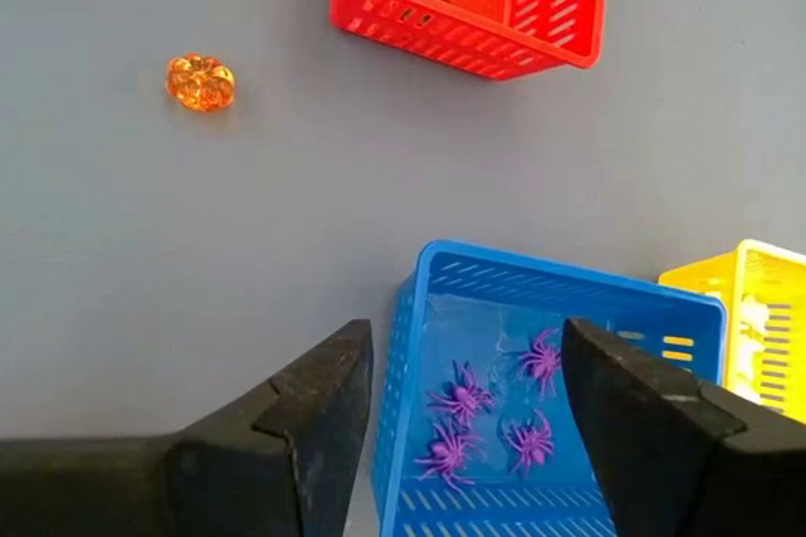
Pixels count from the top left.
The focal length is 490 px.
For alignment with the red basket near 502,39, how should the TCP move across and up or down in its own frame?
To point right at the red basket near 502,39, I need to shift 2.2 centimeters to the right and 7.3 centimeters up.

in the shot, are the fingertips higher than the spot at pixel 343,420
Yes.

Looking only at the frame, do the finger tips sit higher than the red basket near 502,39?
No.

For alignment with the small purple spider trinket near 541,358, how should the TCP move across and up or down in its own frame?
To point right at the small purple spider trinket near 541,358, I need to shift 5.0 centimeters to the right and 7.2 centimeters down.

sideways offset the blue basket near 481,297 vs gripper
To line the gripper up with the blue basket near 481,297, it needs to move 1.8 centimeters to the right.

